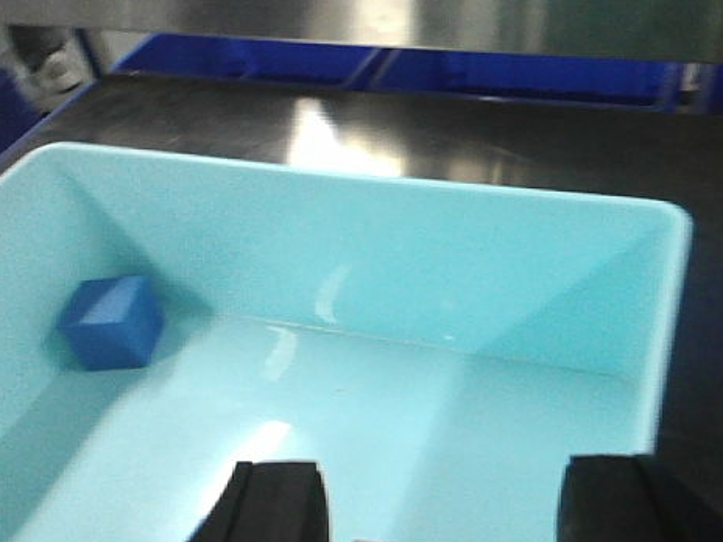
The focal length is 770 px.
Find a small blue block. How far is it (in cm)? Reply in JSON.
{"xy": [112, 318], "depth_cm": 39.0}
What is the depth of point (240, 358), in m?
0.411
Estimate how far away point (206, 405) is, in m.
0.391
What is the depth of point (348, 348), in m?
0.408
